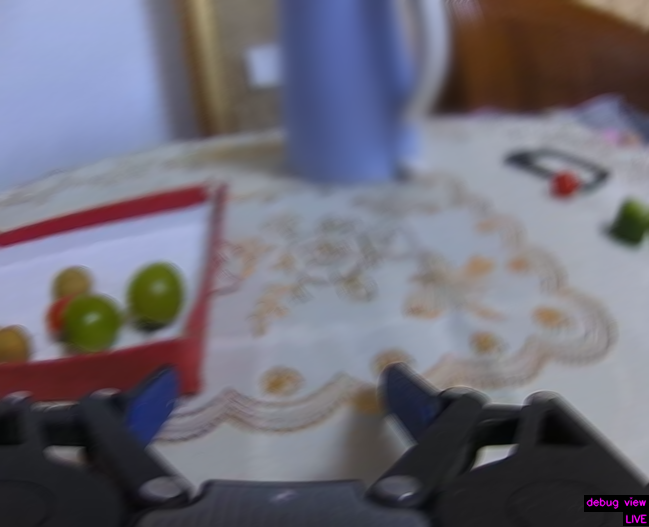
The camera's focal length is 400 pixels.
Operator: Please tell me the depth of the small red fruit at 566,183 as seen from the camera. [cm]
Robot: 31.8 centimeters.
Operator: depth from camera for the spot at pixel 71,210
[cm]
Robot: 40.5 centimeters.
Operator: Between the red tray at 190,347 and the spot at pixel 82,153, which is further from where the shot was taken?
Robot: The spot at pixel 82,153.
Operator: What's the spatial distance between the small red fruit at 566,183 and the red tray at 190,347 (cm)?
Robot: 34.3 centimeters.
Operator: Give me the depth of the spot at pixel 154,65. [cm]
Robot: 79.7 centimeters.
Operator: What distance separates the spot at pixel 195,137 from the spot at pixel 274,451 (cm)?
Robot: 90.6 centimeters.
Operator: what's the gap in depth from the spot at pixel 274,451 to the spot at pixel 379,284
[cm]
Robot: 9.1 centimeters.
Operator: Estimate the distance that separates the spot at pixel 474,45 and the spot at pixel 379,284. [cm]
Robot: 90.0 centimeters.
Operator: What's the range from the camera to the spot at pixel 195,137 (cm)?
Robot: 91.0 centimeters.
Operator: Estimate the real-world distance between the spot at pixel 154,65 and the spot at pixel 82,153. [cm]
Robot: 28.2 centimeters.
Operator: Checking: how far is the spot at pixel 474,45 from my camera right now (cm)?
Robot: 84.6 centimeters.
